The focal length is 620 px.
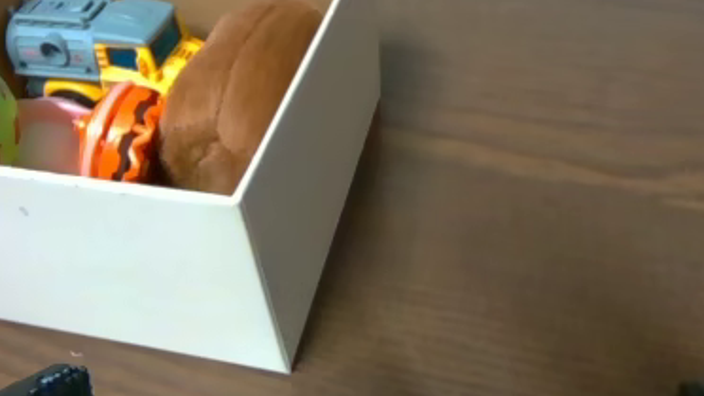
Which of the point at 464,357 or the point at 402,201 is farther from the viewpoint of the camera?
the point at 402,201

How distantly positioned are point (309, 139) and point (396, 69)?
6.90 inches

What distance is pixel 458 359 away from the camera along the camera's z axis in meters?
0.248

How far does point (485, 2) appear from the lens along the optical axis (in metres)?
0.440

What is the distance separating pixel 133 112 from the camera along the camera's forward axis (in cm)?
26.3

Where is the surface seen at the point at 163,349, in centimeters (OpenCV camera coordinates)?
(-7.8, 6.3, 25.9)

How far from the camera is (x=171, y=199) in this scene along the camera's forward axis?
0.579ft

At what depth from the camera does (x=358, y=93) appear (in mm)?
305

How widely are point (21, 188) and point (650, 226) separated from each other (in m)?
0.263

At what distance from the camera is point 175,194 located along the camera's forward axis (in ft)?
0.580

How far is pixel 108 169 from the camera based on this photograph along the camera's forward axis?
256 millimetres

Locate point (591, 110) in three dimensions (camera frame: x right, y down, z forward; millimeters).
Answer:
(139, -50, 349)

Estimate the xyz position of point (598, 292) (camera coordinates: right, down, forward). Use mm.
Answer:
(109, 42, 265)

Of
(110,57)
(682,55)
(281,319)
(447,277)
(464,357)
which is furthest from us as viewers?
(682,55)

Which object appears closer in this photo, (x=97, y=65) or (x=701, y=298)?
(x=701, y=298)

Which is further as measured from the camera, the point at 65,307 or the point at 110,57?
the point at 110,57

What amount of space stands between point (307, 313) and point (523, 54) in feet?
0.760

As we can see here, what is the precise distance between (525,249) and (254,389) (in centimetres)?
13.6

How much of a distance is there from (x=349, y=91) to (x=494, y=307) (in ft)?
0.384

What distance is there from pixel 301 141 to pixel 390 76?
0.179m

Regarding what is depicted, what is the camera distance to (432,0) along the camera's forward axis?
0.444m

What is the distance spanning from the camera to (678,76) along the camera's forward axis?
0.367 m

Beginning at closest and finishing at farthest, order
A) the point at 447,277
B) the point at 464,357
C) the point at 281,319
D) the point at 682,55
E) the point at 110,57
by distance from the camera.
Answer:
the point at 281,319 < the point at 464,357 < the point at 447,277 < the point at 110,57 < the point at 682,55
